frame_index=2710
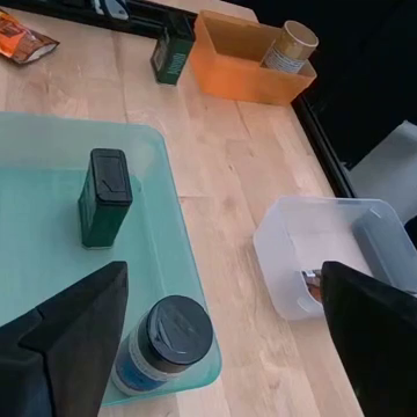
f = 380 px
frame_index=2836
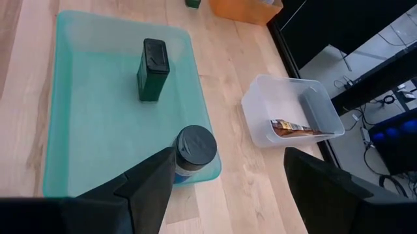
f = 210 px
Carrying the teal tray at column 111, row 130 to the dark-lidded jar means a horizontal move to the right in the frame.
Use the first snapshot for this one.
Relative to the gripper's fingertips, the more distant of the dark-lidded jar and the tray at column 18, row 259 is the tray.
